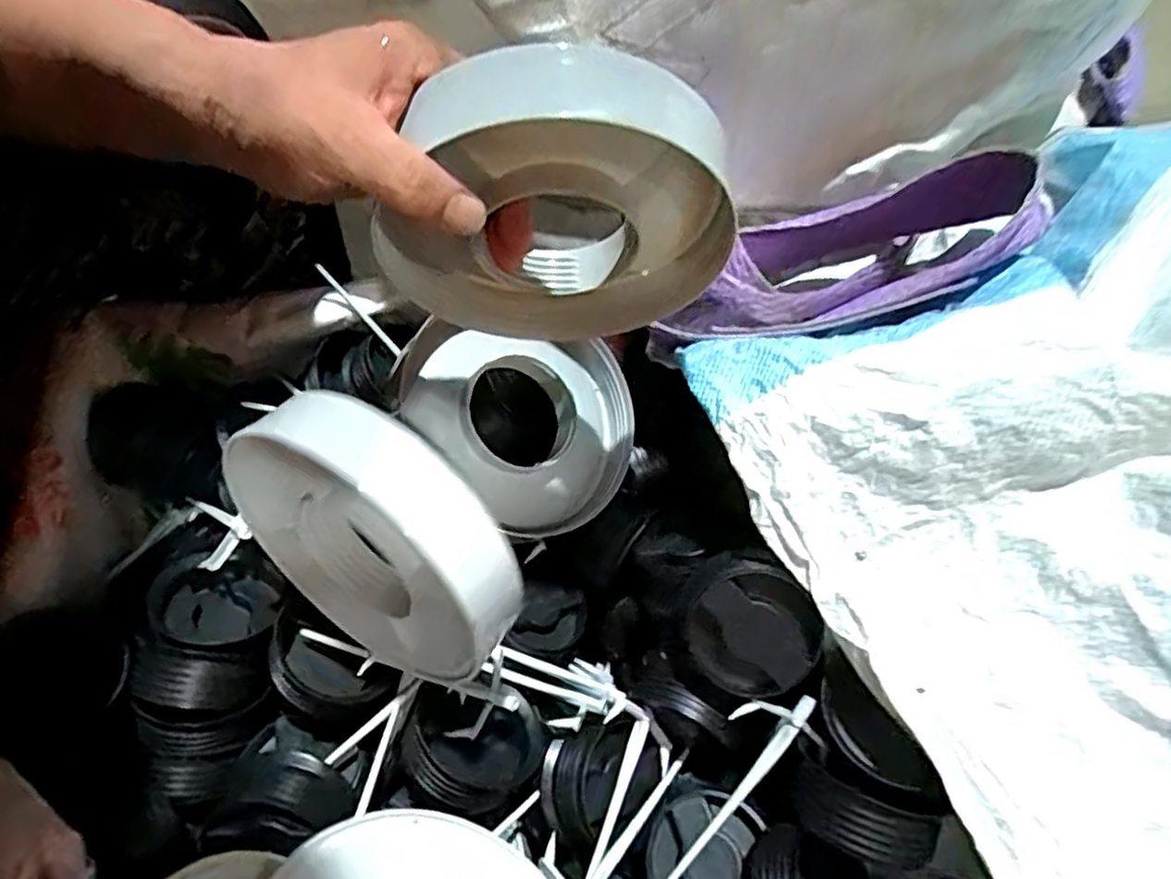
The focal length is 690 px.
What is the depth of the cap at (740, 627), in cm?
36.8
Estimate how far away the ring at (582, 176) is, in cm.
30.2
